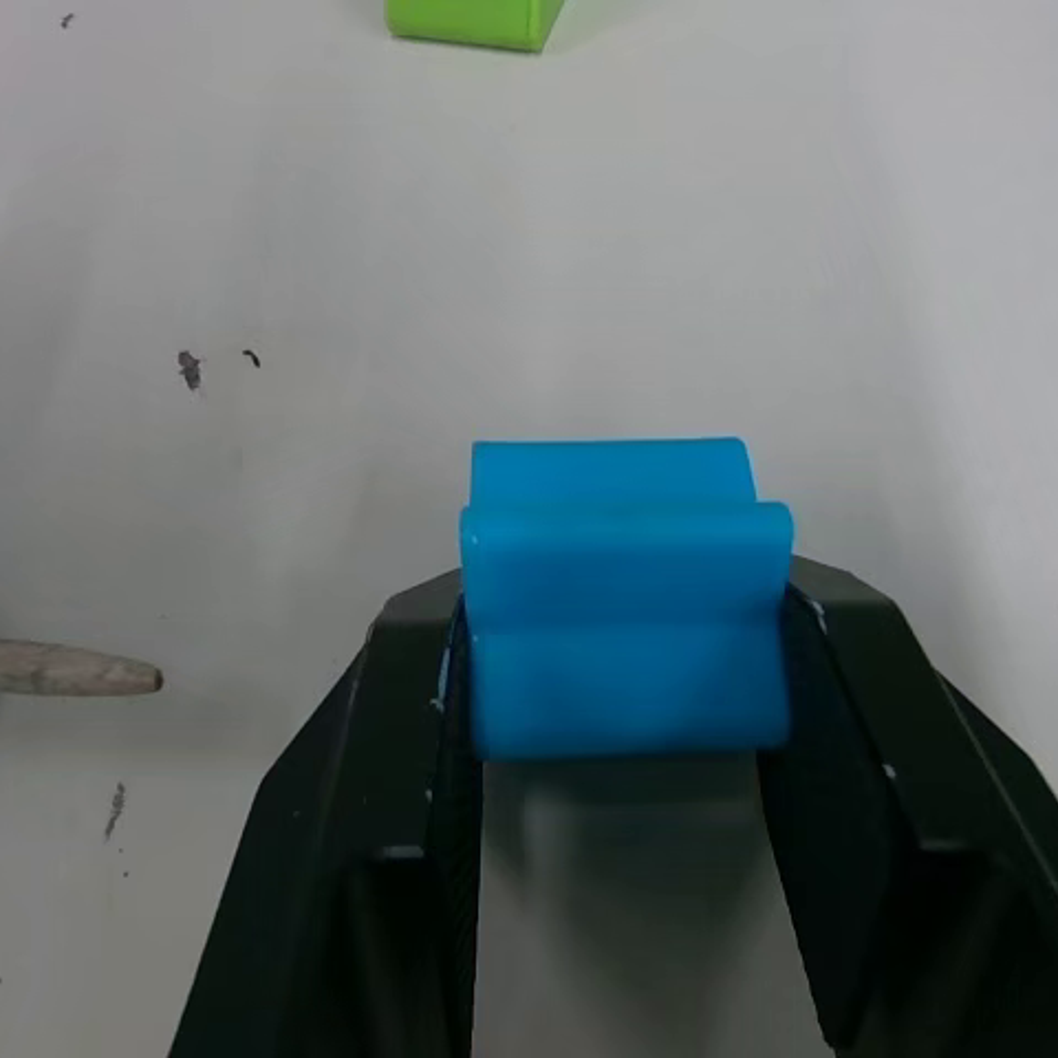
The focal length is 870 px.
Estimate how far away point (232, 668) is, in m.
0.10
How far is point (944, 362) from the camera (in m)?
0.11
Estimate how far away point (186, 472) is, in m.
0.12
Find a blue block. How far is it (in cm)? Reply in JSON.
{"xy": [629, 598], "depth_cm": 7.8}
